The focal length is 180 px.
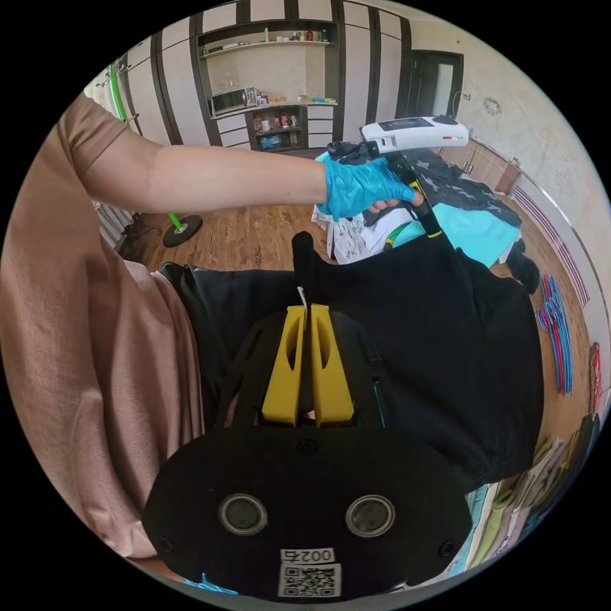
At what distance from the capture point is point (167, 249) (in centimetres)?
137.1

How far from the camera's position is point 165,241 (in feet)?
4.551

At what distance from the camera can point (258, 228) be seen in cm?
143.9

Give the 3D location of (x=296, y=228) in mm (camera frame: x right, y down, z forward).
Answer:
(-102, -683, 1421)

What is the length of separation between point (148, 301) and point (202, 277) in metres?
0.099

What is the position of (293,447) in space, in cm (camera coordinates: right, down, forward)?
(-0.5, 4.2, 4.4)

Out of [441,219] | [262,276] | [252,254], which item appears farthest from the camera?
[252,254]

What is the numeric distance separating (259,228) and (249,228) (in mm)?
100

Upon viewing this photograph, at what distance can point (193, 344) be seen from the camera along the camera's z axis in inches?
7.70

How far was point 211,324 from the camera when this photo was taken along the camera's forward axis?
21.4 centimetres

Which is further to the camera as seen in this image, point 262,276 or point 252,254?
point 252,254

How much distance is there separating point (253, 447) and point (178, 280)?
0.282m

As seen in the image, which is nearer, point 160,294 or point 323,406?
point 323,406

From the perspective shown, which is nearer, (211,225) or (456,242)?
(456,242)

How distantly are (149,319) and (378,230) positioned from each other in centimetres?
53.0

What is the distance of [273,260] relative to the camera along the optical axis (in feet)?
4.135

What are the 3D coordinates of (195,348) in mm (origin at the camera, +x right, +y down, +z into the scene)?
(-143, 49, 196)

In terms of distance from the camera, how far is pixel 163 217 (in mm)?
1683

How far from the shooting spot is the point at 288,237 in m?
1.372

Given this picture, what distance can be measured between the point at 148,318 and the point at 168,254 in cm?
172.9

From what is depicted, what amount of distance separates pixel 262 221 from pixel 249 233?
195mm

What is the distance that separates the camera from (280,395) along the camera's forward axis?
0.065 metres

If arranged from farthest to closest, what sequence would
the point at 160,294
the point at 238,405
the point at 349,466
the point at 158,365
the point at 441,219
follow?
the point at 441,219
the point at 160,294
the point at 158,365
the point at 238,405
the point at 349,466
